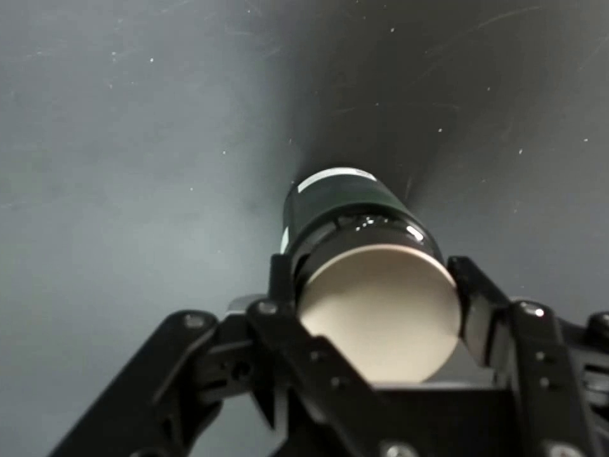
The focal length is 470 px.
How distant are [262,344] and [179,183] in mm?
158

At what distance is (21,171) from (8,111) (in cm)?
3.1

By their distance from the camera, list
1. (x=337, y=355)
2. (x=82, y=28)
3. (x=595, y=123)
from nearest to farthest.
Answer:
1. (x=337, y=355)
2. (x=82, y=28)
3. (x=595, y=123)

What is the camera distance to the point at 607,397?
11.9cm

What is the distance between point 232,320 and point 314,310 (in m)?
0.030

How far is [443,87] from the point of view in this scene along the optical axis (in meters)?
0.237

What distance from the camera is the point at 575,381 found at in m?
0.090

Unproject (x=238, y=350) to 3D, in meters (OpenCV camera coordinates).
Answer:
(-0.016, 0.030, 0.115)

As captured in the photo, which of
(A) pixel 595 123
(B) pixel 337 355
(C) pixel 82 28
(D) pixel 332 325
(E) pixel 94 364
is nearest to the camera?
(B) pixel 337 355

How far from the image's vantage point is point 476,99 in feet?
0.787

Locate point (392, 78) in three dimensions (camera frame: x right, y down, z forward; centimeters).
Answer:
(4.4, -7.5, 23.5)

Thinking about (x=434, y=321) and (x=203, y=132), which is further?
(x=203, y=132)

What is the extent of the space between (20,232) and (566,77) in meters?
0.299

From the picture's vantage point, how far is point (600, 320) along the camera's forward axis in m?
0.120

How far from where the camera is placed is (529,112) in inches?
9.59

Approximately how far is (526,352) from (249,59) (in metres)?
0.185

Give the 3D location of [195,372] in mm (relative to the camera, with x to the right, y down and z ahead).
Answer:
(-25, 33, 106)

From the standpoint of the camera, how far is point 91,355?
0.280 m

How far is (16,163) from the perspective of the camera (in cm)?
24.0

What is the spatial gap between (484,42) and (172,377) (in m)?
0.216

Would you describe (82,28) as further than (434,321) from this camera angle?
Yes

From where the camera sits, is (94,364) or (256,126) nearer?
(256,126)

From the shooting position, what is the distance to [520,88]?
0.786ft
